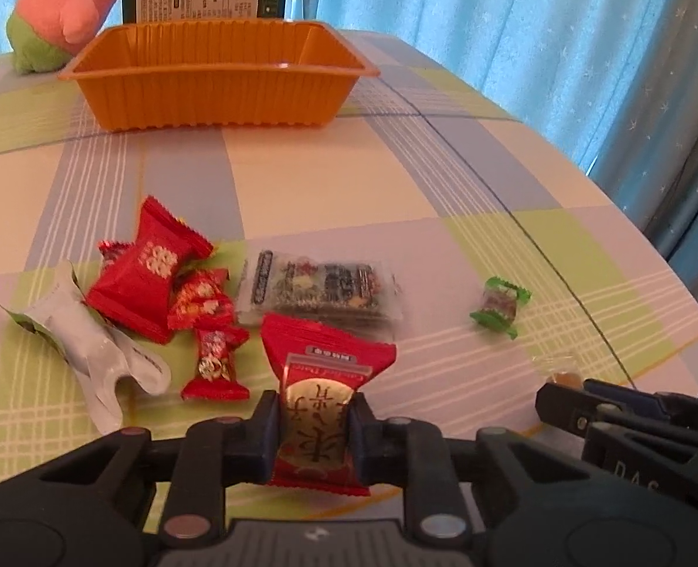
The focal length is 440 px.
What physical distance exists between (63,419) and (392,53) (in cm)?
66.9

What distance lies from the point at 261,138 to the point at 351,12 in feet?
1.955

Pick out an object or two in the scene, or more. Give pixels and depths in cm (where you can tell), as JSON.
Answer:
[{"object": "gold seal", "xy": [322, 393], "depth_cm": 13.6}, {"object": "clear printed pack", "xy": [322, 288]}, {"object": "white wrapper", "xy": [93, 346], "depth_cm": 16.9}, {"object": "large red packet", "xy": [149, 276], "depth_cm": 19.8}, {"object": "orange tray", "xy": [210, 94], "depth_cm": 32.5}]

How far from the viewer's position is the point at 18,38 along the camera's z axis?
0.388 metres

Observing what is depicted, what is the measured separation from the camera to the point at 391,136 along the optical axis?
0.407 m

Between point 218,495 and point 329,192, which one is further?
point 329,192

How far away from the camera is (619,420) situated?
0.131 metres

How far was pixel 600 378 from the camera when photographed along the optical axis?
238 mm

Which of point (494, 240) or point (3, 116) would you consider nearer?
point (494, 240)

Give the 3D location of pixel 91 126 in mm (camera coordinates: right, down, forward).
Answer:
(-239, -151, 343)

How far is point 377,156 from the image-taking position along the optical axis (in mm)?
372

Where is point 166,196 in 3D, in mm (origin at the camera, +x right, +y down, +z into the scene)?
(-127, -63, 287)

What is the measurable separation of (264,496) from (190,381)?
0.060 m

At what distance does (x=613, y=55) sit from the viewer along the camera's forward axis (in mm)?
763

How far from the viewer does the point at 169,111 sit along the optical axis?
1.080 feet

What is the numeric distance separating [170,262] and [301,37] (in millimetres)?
386

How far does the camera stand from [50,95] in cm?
38.5
